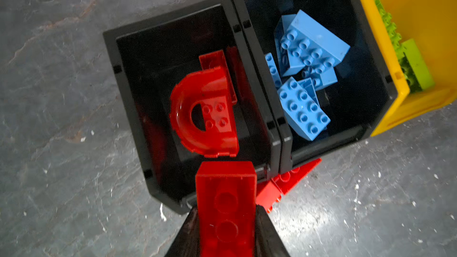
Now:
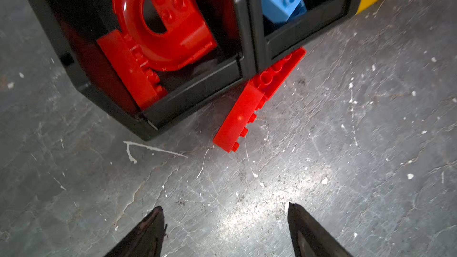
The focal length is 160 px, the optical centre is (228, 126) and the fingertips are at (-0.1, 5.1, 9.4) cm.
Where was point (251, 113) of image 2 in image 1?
[269, 207]
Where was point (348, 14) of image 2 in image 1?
[362, 138]
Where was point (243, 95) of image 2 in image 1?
[264, 191]
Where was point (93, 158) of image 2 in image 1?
[132, 210]
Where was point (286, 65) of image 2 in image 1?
[303, 168]
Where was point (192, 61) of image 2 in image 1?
[223, 155]
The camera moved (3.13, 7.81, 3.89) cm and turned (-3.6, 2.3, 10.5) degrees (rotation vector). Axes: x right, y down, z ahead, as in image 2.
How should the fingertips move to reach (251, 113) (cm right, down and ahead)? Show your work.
Same point in image 1: (269, 207)
Lens distortion: small, but non-square pixels can throw off triangulation
Depth ≈ 15.3 cm
Right of the camera = (x − centre x) × depth ÷ focal length = (251 − 228) × 15.3 ÷ 160 = 2.2 cm
Down from the camera = (y − centre y) × depth ÷ focal length = (113 − 126) × 15.3 ÷ 160 = -1.2 cm
Offset = (right, down, depth) − fingertips = (2.2, -1.2, 15.3) − (-0.1, 5.1, 9.4) = (2.3, -6.3, 5.9) cm
Between the fingers? no
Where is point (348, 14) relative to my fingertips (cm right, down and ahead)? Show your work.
Same point in image 1: (362, 138)
Lens distortion: small, but non-square pixels can throw off triangulation
Depth ≈ 15.8 cm
Right of the camera ≈ 11.9 cm
Down from the camera ≈ -10.3 cm
Offset = (right, down, depth) − fingertips = (11.9, -10.3, 15.8) − (-0.1, 5.1, 9.4) = (12.0, -15.4, 6.4) cm
Between the fingers? no
